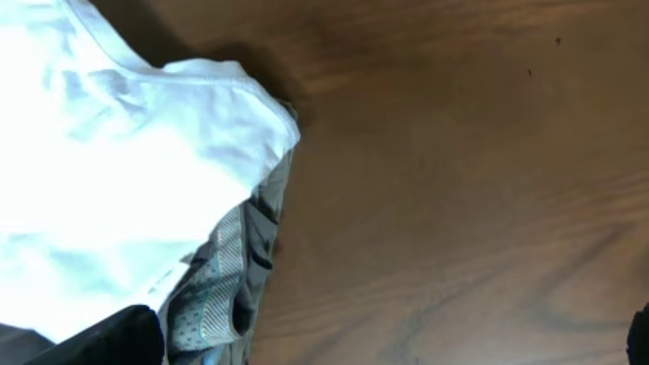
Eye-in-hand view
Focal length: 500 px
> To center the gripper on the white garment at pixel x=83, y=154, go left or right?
From the hand's current position, the white garment at pixel x=83, y=154 is to the left.
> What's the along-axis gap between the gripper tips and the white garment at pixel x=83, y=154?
In the pointing direction, the distance still to close between the jaws and the white garment at pixel x=83, y=154 is 20.8 cm.
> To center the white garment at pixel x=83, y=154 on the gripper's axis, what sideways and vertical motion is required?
In the tool frame, pointing the fingers straight at the white garment at pixel x=83, y=154 calls for a shift of 19.7 cm left and 6.6 cm down.
